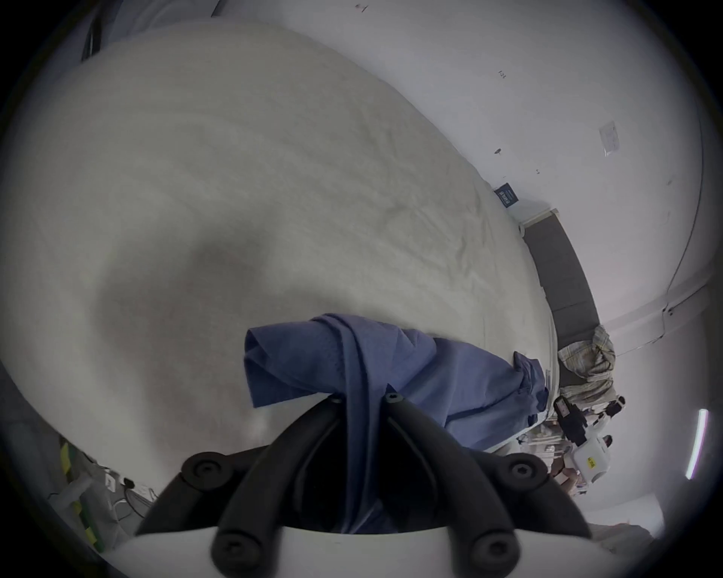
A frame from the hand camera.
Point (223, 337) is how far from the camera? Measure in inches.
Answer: 4.3 inches
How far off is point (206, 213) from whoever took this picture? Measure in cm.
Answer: 11.9 centimetres
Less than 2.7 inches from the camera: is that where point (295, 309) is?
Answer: no
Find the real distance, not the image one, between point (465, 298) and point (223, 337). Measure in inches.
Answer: 12.3 inches
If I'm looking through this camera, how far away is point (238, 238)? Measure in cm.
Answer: 13.1 centimetres
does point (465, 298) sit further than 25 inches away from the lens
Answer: no
